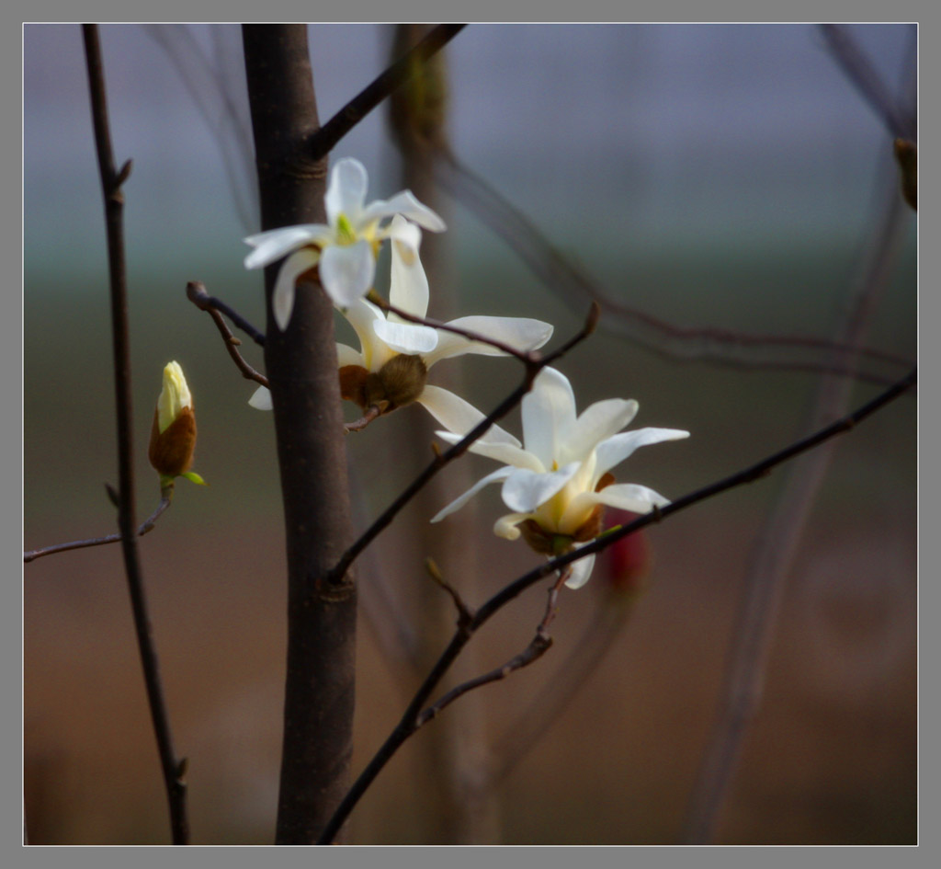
Input: Tell me the actual length of the fuzzy brown bud scale at (565, 541).
Output: 3.1 cm
Input: gripper aperture needed for the tree trunk at (305, 448)?
Output: 1.8 cm
Input: So how far is the slender vertical stem at (127, 442) from the tree trunk at (305, 448)?
Output: 4.9 cm
Input: Need the white magnolia flower at (415, 344)'s length.
Output: 9.2 cm
